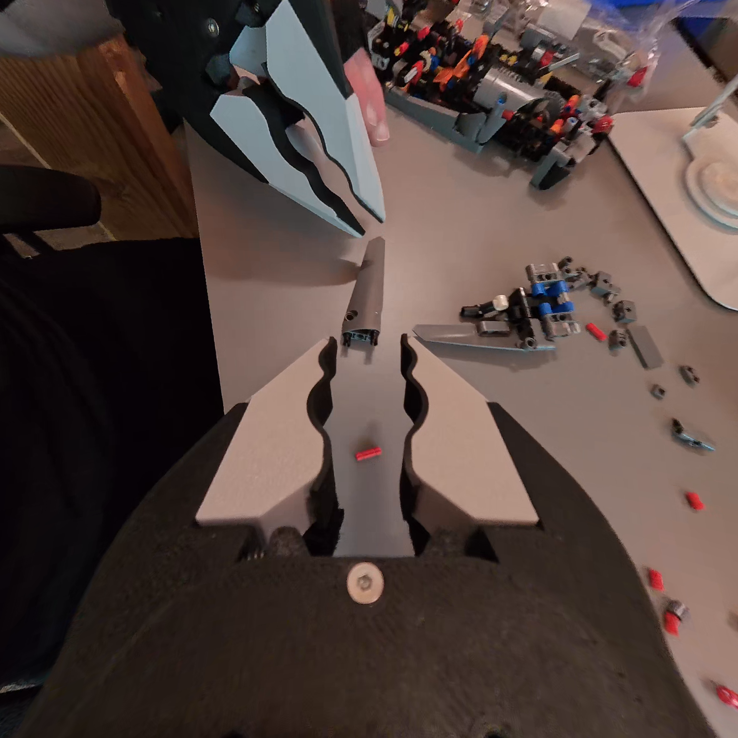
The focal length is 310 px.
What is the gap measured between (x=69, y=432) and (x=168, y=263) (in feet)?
0.686

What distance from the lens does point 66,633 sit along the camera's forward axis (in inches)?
8.77

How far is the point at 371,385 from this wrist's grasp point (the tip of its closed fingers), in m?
0.055

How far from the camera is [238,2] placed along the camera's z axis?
0.130m

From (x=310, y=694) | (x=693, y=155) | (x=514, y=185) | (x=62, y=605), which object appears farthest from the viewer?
(x=693, y=155)

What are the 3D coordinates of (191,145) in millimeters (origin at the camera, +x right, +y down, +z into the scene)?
(-139, -174, 242)

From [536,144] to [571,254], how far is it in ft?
0.336

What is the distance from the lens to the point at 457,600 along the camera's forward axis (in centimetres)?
4.7

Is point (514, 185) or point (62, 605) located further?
point (514, 185)

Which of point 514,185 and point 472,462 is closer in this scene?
point 472,462

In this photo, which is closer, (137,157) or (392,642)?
(392,642)

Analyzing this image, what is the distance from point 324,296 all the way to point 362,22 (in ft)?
0.472

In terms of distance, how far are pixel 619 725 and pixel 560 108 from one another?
386mm

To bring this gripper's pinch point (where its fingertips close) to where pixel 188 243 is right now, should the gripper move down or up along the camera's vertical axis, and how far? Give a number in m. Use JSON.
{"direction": "up", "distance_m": 0.136}

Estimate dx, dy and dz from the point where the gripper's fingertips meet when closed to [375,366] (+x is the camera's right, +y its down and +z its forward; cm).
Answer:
(0.4, 1.3, 5.3)

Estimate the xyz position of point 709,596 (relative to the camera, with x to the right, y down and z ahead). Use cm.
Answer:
(20.4, 13.6, 18.6)

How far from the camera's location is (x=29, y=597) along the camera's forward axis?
0.615ft

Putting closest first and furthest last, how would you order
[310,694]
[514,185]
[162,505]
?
[310,694] → [162,505] → [514,185]

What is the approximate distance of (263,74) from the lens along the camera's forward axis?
0.553 feet

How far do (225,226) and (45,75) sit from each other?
19.36 inches

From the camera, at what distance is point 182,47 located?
14.5 centimetres

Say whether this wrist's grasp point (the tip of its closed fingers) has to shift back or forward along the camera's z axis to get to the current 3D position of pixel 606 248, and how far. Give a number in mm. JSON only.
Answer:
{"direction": "forward", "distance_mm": 110}

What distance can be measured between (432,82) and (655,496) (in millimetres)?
375

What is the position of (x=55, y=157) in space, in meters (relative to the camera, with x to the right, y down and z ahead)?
(-0.523, -0.352, 0.516)

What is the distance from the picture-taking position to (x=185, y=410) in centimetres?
29.2

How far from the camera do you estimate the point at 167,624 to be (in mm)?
45

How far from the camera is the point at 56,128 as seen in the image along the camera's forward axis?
18.94 inches
